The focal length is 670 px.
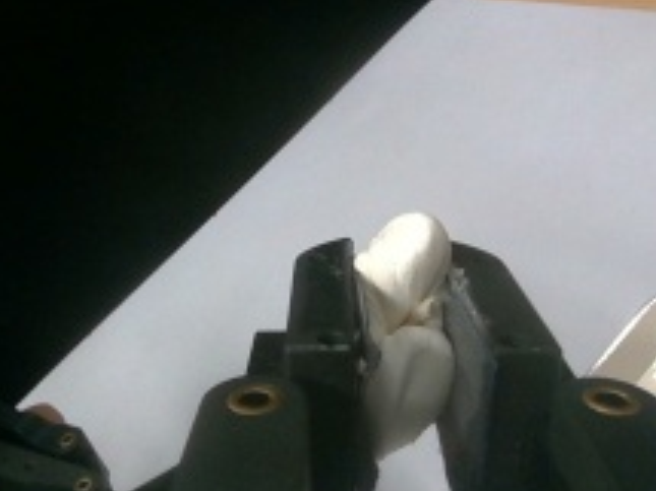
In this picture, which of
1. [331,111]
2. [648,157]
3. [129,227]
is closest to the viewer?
[648,157]

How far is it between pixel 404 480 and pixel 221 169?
1.771ft

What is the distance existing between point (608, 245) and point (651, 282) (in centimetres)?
2.8

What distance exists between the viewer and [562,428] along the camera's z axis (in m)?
0.070

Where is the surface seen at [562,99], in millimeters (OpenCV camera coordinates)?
(132, -82, 374)

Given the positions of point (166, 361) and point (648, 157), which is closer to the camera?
point (648, 157)

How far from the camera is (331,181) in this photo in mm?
443

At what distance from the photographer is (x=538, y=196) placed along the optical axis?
337mm

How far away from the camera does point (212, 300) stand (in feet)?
1.409

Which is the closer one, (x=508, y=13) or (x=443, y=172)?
(x=443, y=172)

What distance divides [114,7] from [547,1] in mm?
420

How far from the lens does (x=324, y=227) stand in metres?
0.415

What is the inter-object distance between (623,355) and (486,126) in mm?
188

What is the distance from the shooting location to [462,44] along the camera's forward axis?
18.35 inches

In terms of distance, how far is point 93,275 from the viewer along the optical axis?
2.299 ft

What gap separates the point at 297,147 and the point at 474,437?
0.426 meters

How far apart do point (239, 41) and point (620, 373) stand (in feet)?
1.988

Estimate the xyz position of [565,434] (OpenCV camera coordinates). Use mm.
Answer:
(25, 20, 69)

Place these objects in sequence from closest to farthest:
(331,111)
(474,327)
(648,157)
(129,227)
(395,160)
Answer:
(474,327) → (648,157) → (395,160) → (331,111) → (129,227)

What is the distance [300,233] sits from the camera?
425mm

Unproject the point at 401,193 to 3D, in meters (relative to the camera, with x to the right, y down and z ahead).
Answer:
(0.044, -0.031, 0.396)

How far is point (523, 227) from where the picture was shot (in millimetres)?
329
